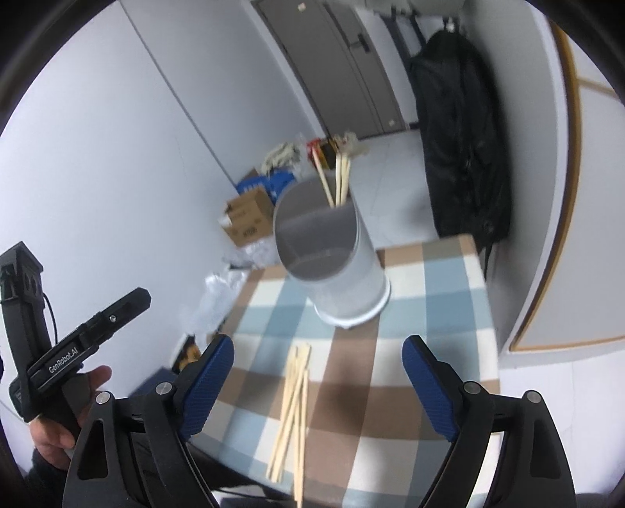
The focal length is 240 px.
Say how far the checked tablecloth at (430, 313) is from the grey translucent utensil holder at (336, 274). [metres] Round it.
~0.14 m.
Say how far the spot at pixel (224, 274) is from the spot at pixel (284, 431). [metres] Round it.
~1.06 m.
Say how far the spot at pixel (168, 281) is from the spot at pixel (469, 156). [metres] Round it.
~1.19 m.
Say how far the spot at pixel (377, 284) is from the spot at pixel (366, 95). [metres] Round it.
~2.31 m.
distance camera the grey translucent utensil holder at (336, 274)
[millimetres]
~249 mm.
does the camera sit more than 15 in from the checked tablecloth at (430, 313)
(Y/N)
N.
